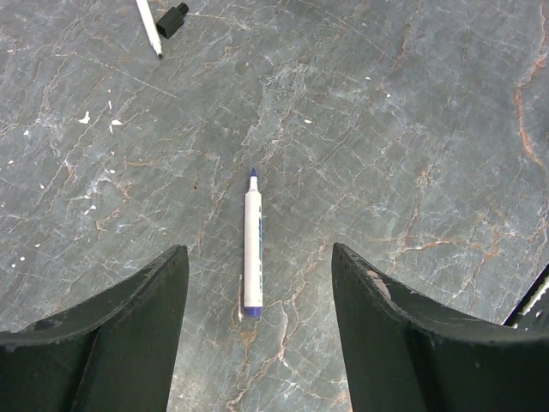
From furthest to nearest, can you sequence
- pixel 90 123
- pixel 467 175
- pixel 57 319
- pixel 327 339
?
pixel 467 175 → pixel 90 123 → pixel 327 339 → pixel 57 319

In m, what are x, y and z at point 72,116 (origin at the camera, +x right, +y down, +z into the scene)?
(-0.165, -0.073, 0.296)

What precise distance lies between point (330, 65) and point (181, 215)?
0.617 ft

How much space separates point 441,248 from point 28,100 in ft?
1.168

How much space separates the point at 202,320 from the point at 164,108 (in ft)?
0.569

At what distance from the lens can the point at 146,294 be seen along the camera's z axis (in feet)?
0.307

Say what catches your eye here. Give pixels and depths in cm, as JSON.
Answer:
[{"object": "grey marbled table", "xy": [426, 129], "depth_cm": 33.0}]

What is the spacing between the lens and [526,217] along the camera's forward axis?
31.8cm

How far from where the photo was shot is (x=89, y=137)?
0.961 feet

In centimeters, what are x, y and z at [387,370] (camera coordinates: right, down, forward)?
(2.5, 3.6, 8.2)

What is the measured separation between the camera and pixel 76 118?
296 millimetres

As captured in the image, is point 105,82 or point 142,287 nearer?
point 142,287

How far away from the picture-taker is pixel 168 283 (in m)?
0.115

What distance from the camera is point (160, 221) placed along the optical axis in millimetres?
282

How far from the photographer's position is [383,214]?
304 mm

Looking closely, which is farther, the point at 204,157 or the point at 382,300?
the point at 204,157

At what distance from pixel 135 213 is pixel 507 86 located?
0.353 meters

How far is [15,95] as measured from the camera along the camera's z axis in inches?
11.60
